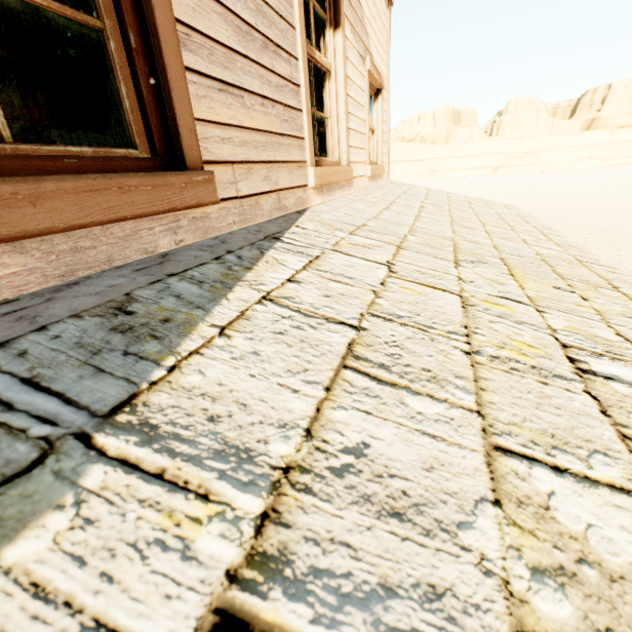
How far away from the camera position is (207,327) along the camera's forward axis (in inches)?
32.8

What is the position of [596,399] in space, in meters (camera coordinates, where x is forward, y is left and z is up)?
(0.85, -0.73, -0.22)

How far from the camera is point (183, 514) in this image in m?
0.43

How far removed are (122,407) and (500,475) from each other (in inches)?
26.4

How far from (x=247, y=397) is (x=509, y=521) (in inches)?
18.8

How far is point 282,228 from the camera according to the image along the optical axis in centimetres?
187

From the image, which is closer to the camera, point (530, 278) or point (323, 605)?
point (323, 605)

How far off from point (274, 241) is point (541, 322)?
119 centimetres

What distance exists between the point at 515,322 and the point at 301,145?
6.28 feet

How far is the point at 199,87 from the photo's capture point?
1361mm

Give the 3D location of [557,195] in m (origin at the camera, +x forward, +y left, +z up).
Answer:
(35.08, -25.75, 12.87)

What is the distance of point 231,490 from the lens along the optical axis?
1.55 ft

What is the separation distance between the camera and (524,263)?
2.14 m

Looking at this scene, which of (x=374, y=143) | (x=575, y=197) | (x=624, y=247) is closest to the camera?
(x=374, y=143)

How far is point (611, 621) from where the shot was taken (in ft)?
1.36

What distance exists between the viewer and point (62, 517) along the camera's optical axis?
405 mm

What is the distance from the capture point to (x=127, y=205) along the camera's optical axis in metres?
1.02

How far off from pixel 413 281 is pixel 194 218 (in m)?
0.98

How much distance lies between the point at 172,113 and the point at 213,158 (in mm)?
273

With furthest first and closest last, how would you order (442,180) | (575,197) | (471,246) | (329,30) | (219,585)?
1. (442,180)
2. (575,197)
3. (329,30)
4. (471,246)
5. (219,585)

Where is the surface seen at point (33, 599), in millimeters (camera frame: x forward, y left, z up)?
(336, 290, -290)

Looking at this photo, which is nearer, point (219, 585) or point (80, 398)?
point (219, 585)

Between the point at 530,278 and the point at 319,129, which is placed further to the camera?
the point at 319,129
